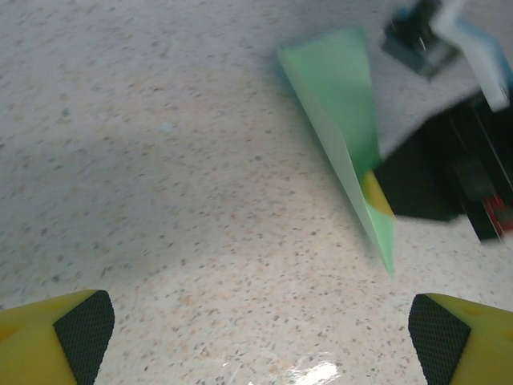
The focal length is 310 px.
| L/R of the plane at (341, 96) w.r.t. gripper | Right |
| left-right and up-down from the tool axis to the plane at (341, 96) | 2.4 in right and 1.1 in up |
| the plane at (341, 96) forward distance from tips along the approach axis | 7.3 in |
